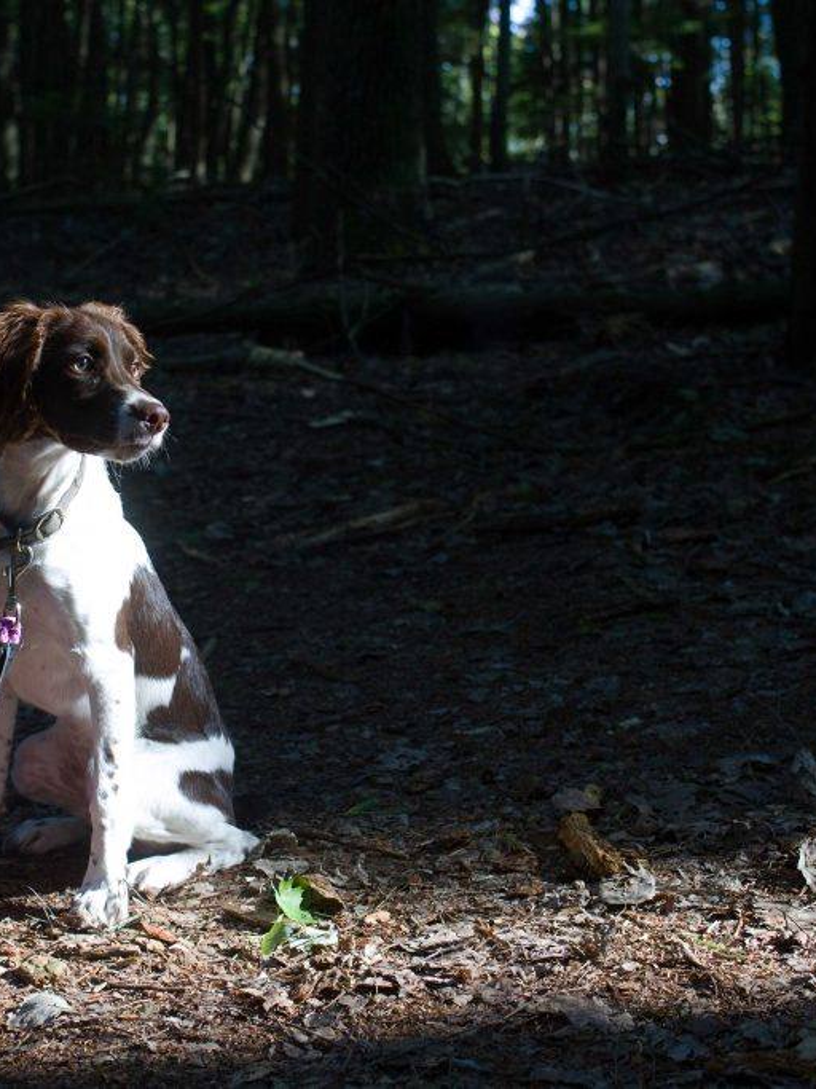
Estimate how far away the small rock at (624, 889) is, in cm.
411.7
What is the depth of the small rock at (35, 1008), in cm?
364.3
